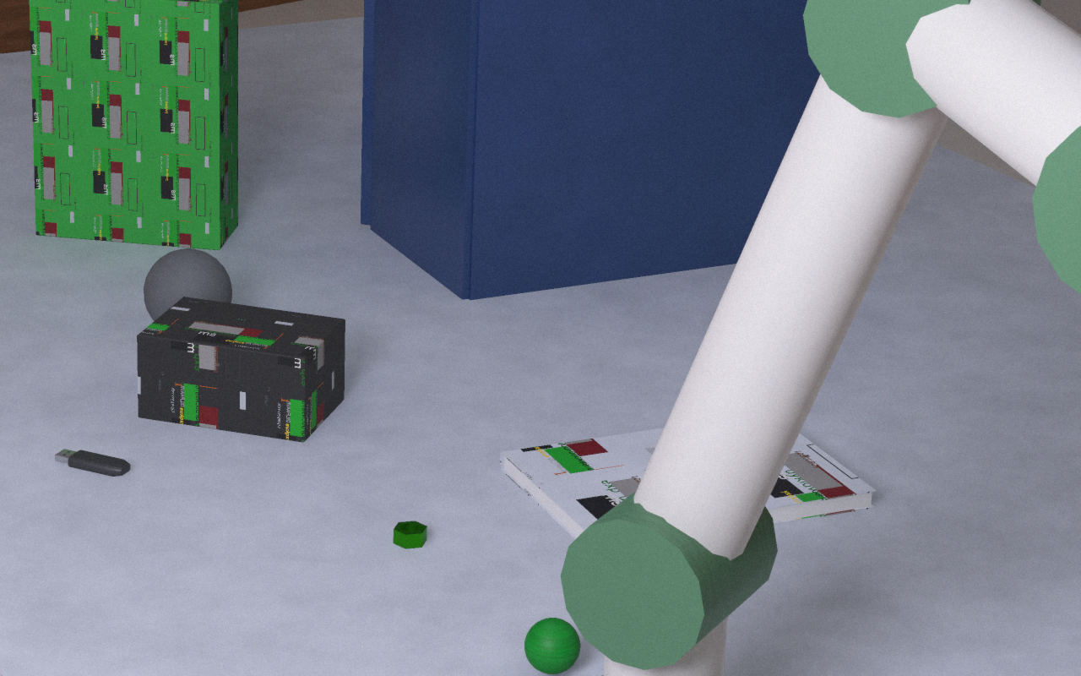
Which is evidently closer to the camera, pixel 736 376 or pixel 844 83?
pixel 844 83

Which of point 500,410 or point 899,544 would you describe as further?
point 500,410

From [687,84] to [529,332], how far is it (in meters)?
0.25

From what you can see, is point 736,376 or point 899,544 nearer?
point 736,376

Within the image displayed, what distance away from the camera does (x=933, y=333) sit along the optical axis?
214.3 cm

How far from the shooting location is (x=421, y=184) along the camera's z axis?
2.21 metres

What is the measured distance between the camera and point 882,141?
50.69 inches

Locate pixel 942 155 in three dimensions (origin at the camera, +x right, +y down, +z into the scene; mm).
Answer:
(381, -172, 2588)

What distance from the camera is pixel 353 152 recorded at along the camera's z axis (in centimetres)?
252.4

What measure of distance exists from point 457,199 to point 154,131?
26.6 cm

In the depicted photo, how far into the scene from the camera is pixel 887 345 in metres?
2.12

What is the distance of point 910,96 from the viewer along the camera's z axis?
125.4cm

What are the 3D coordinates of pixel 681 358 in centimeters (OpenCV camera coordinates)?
(10.7, 1.6, 207.1)

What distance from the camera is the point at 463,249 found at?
84.95 inches

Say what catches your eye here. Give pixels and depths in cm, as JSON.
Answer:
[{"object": "box", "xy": [241, 368], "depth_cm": 188.8}, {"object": "nut", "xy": [410, 534], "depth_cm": 174.0}]

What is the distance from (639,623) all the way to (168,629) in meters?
0.35

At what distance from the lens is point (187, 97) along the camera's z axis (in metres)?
2.21

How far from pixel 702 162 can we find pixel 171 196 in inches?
17.20
